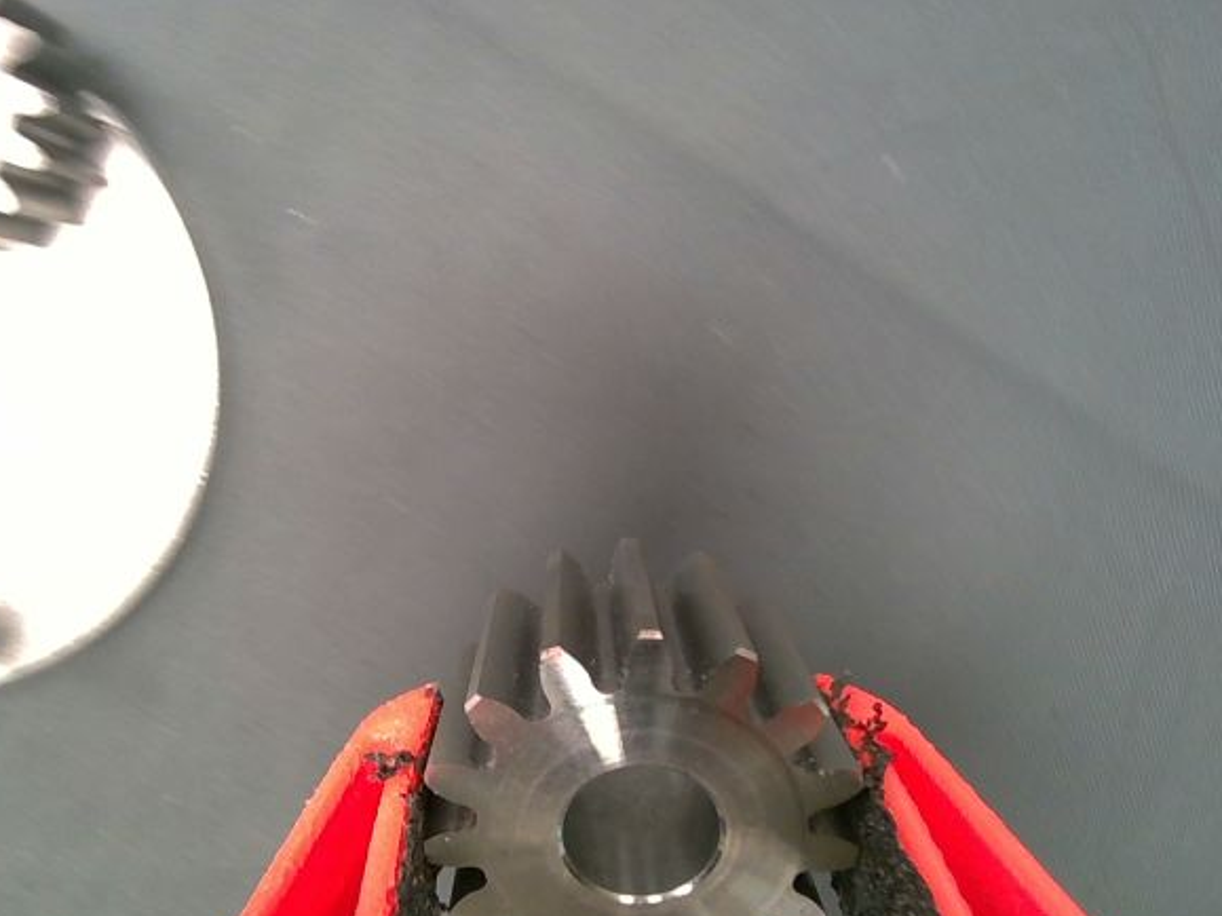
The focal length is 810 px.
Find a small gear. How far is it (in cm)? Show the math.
Location: (642, 773)
Edges: (467, 702), (854, 861)
Size in pixels = sqrt((854 - 467)^2 + (861 - 702)^2) = 418 px
Physical size: about 4.1 cm
Depth = focal length * physical size / size in pixels = 810 * 4.1 / 418 = 7.9 cm
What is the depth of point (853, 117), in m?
0.16
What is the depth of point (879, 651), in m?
0.19
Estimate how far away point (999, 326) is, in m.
0.17
